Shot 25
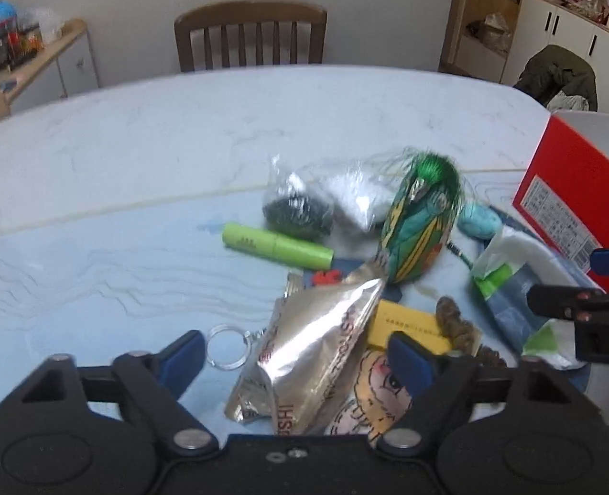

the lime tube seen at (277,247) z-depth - 25 cm.
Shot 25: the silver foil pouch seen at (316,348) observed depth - 15 cm.
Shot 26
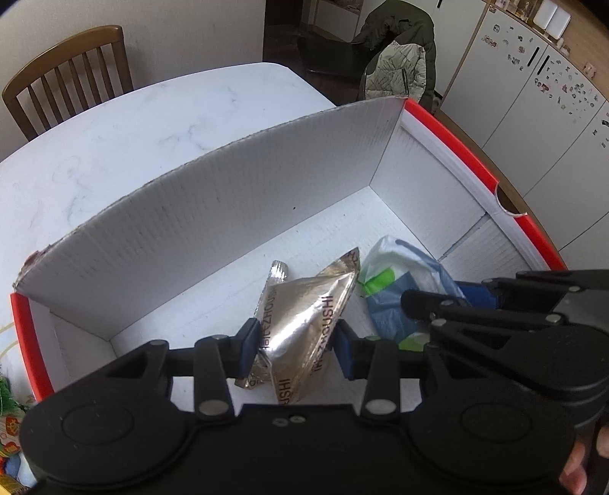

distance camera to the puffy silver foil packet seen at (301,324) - 14 cm.
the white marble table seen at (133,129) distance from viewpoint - 27 cm.
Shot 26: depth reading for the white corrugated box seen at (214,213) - 16 cm.
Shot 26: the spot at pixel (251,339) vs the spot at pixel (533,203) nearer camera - The spot at pixel (251,339).
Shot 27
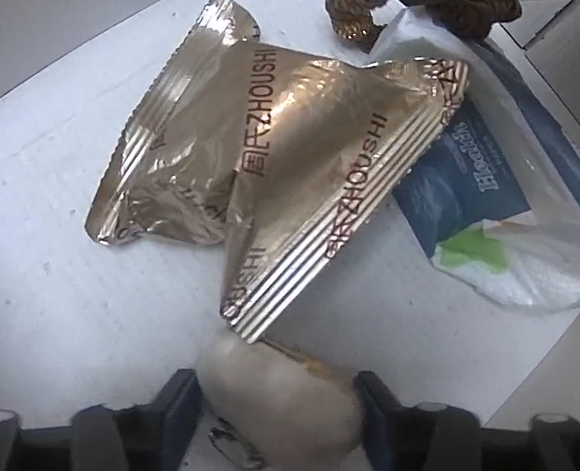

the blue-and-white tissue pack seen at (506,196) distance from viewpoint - 16 cm.
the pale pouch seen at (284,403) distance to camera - 13 cm.
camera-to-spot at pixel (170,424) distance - 11 cm.
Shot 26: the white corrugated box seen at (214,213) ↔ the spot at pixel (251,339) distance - 8 cm.
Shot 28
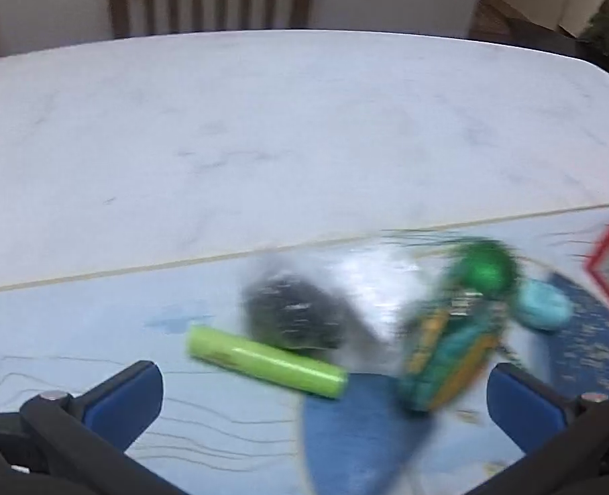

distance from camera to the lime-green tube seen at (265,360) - 24 cm.
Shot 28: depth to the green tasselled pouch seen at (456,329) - 22 cm.
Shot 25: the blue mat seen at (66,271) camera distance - 24 cm.
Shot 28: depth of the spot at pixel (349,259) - 26 cm.
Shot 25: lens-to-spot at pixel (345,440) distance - 6 cm.
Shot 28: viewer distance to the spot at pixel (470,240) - 34 cm.
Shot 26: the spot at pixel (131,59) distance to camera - 69 cm.
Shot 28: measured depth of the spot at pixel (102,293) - 28 cm.
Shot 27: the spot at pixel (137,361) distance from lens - 16 cm.
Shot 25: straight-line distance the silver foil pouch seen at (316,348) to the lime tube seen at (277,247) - 11 cm.
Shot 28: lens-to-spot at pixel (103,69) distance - 43 cm.
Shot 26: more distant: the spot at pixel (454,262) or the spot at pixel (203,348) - The spot at pixel (454,262).
